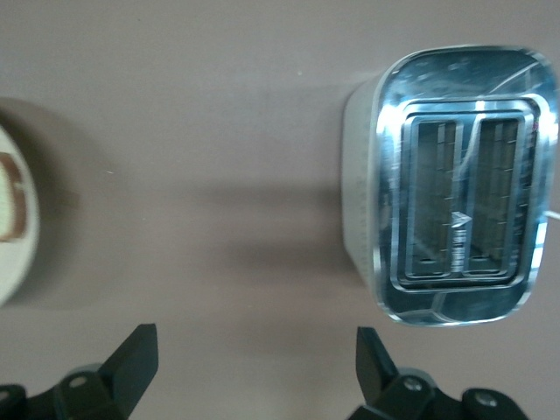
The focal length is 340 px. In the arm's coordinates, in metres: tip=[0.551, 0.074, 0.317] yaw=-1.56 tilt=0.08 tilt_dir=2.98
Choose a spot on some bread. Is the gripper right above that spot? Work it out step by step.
Bread: at (12, 194)
Spot straight below the gripper: (275, 209)
Error right in the image ≈ -0.343 m
Error up in the image ≈ 0.031 m
Image right, in the arm's axes = (cos(yaw), sin(yaw)) = (cos(-1.56), sin(-1.56)) = (0.011, -1.000)
Image up, in the arm's axes = (-sin(yaw), cos(yaw)) = (1.000, 0.011)
Move = error right · image right + error up · image up = -0.343 · (0.011, -1.000) + 0.031 · (1.000, 0.011) = (0.027, 0.343) m
Target = tip + move = (0.551, 0.074) + (0.027, 0.343) = (0.578, 0.417) m
Length of the move = √(0.027² + 0.343²) = 0.344 m
Lined up (within 0.02 m)? 0.344 ≥ 0.02, so no
